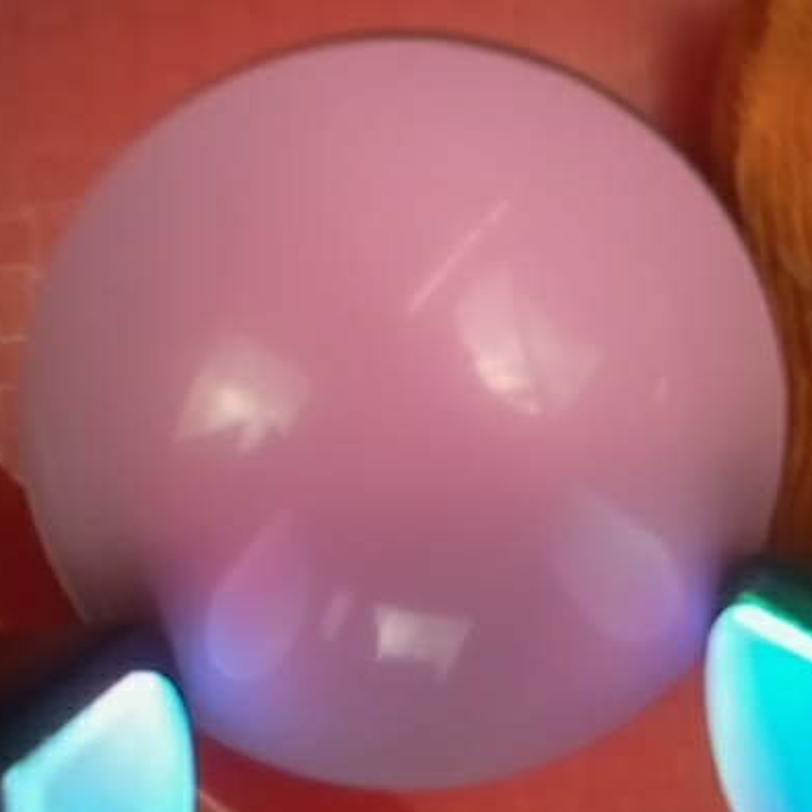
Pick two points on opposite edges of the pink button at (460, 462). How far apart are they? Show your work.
Actual size ≈ 6.8 cm
Opposite edges: (141, 138), (674, 680)
Apparent size = √((674 - 141)² + (680 - 138)²) = 760 px
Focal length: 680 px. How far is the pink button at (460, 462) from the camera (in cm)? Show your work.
Depth = focal length · actual size / apparent size = 680 · 6.8 / 760 = 6.1 cm
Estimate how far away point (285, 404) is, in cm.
5.6
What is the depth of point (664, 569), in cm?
6.0
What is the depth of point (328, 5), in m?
0.09
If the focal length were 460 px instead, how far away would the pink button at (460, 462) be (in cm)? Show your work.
Depth = focal length · actual size / apparent size = 460 · 6.8 / 760 = 4.1 cm
